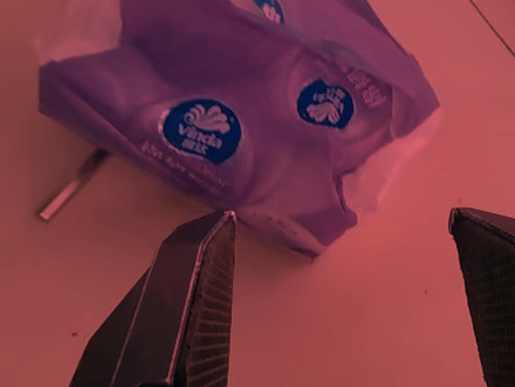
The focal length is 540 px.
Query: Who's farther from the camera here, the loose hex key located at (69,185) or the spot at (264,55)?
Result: The loose hex key located at (69,185) is deeper.
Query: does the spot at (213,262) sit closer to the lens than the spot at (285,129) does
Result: Yes
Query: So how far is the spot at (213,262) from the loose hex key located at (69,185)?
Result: Roughly 136 millimetres in a straight line.
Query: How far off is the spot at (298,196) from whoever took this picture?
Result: Somewhere near 178 millimetres.
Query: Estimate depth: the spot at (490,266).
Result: It's roughly 84 millimetres from the lens.
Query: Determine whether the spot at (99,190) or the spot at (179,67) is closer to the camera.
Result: The spot at (179,67) is closer.
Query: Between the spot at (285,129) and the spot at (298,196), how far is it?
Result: My estimate is 23 millimetres.
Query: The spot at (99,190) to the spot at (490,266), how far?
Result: It's about 153 millimetres.
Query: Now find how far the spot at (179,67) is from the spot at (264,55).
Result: It comes to 28 millimetres.
